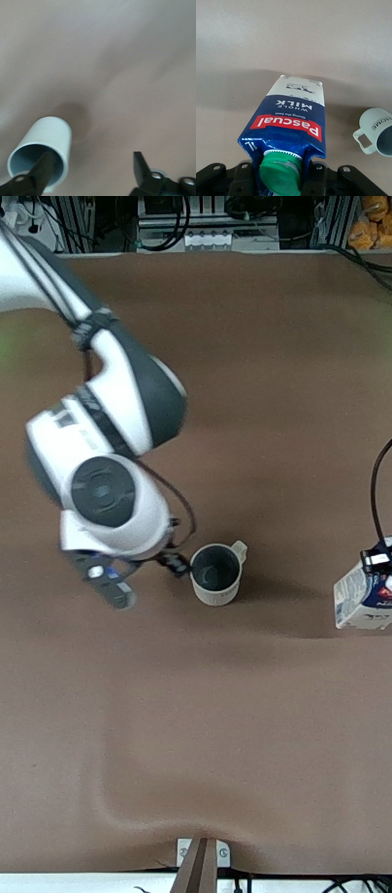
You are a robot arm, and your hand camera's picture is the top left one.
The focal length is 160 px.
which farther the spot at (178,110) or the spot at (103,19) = spot at (178,110)
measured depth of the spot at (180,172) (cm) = 36.1
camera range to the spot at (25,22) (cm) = 25.4
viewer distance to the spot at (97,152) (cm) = 32.4
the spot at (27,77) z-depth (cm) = 27.4
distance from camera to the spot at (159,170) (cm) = 34.9
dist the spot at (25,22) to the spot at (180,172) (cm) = 44.1
